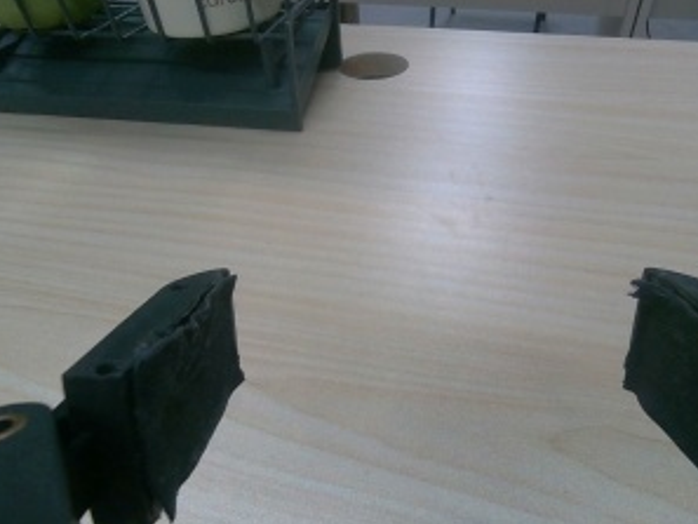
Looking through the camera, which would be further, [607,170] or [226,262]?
[607,170]

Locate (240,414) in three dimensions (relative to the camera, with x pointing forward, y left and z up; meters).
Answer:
(0.164, 0.034, -0.048)

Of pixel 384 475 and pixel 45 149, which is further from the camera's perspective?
pixel 45 149

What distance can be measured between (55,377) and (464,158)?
0.21 meters

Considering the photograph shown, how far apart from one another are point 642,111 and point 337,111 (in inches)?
7.37

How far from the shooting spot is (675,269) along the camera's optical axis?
0.653ft

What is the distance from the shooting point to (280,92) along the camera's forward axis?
11.56 inches

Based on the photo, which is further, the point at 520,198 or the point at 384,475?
the point at 520,198

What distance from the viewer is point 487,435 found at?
152 mm

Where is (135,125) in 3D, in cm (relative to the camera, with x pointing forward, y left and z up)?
(31.6, 12.8, 8.2)

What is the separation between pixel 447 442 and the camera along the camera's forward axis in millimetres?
151

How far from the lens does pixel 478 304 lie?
0.628ft

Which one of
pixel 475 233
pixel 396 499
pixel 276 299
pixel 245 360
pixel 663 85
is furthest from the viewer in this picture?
pixel 663 85

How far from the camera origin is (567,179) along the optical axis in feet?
0.82

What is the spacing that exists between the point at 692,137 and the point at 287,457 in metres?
0.28

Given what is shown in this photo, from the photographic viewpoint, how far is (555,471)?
14.2 centimetres

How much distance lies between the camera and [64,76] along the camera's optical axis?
327 mm

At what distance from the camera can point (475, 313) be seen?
0.19m

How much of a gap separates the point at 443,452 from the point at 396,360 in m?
0.04

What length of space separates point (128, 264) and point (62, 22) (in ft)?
0.64

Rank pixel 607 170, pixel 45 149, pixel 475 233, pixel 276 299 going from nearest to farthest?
pixel 276 299, pixel 475 233, pixel 607 170, pixel 45 149

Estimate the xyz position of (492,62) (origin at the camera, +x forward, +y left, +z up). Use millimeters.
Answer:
(365, -105, 146)

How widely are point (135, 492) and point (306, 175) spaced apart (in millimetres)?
212
